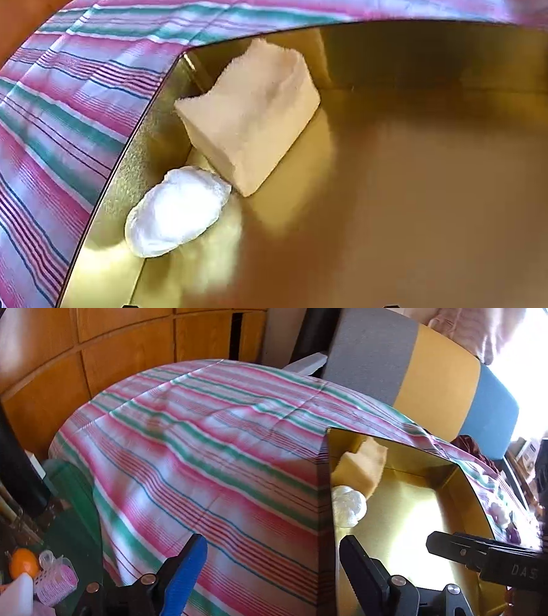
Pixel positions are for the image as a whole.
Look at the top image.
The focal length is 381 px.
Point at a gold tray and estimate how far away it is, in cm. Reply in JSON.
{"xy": [392, 47], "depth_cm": 20.3}
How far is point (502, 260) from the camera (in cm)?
15.6
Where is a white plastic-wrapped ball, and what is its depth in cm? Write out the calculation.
Position in the image: (176, 211)
Edges: (133, 252), (216, 174)
Apparent span = sqrt((216 - 133)^2 + (252 - 174)^2) = 114 px
Physical span ≈ 6.4 cm
Distance from the camera = focal length * physical span / apparent span = 381 * 6.4 / 114 = 21.4 cm
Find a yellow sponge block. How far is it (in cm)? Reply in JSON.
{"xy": [250, 112], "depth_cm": 20.0}
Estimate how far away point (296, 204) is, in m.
0.212
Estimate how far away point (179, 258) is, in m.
0.221
